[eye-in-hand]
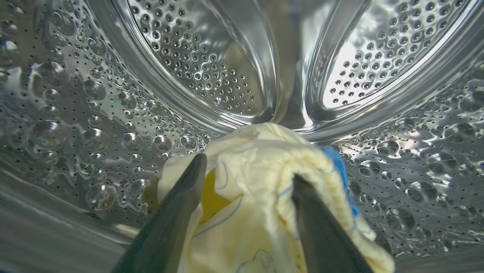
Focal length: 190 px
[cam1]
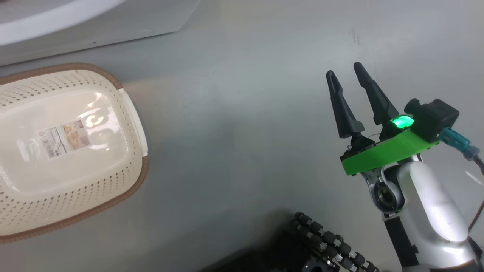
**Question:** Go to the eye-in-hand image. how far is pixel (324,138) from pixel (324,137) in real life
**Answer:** 0.2 cm

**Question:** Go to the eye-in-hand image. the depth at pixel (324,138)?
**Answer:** 30.5 cm

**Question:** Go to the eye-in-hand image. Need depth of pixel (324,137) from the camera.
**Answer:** 30.6 cm

